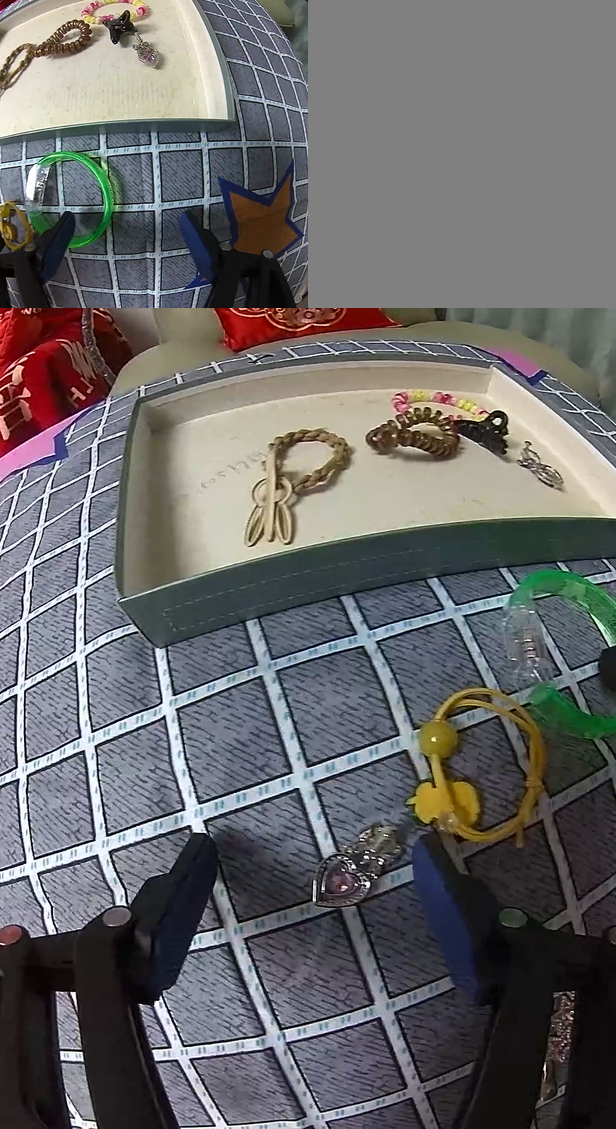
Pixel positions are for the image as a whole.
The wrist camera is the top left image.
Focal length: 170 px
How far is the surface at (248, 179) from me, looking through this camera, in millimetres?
119 millimetres
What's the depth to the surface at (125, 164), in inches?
4.5 inches
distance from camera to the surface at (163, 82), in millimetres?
119 millimetres
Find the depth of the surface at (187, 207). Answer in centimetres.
11.4 centimetres
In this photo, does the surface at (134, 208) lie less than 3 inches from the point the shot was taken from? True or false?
false
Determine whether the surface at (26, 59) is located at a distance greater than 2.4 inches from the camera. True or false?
true
